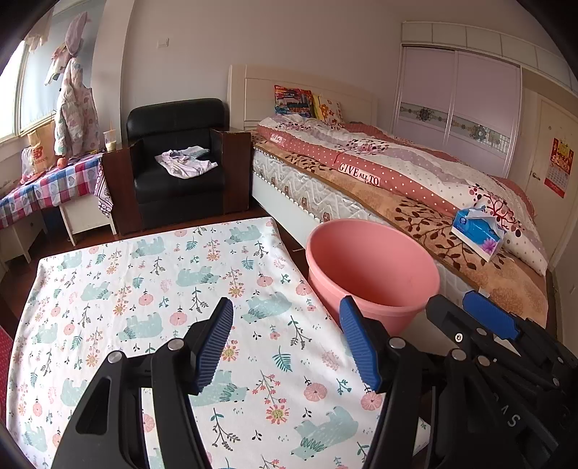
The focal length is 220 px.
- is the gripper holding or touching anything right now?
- doesn't look like it's holding anything
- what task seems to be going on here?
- unclear, maybe moving the pink tub
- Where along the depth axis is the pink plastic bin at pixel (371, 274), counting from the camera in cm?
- 44.7 centimetres
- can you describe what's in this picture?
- black gripper arms with blue tips reach over a table with a floral cloth in a bedroom, with a pink tub, a bed, a black armchair and a wardrobe beyond.
